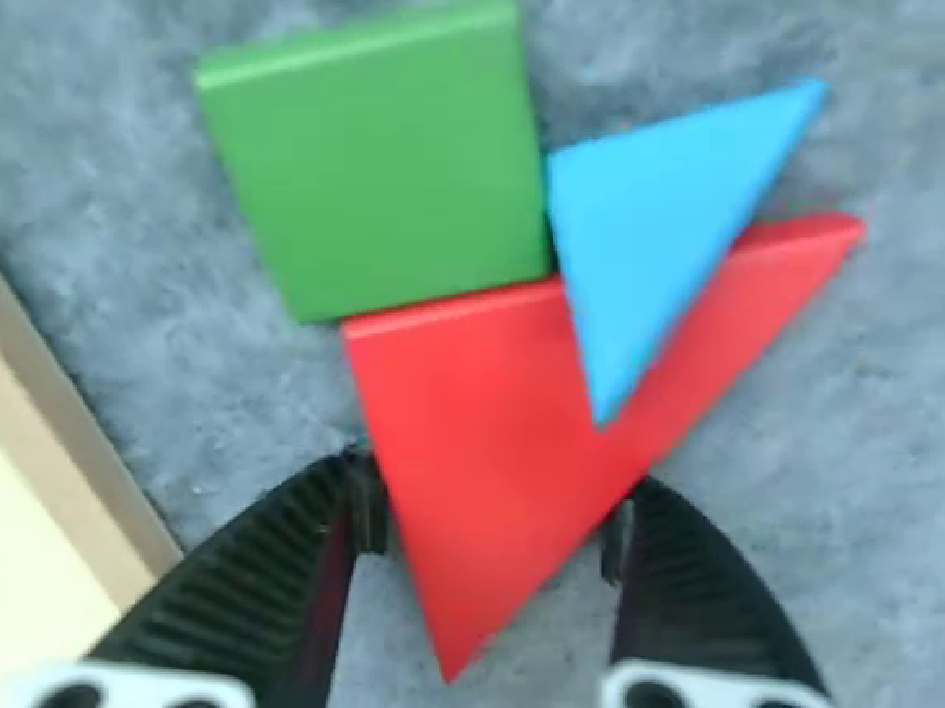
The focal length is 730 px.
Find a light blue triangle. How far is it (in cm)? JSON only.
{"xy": [669, 237], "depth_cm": 8.6}
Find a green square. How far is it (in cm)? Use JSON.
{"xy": [384, 152], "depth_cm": 8.8}
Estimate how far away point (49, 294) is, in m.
0.11
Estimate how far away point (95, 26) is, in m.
0.09
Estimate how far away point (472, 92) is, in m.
0.09
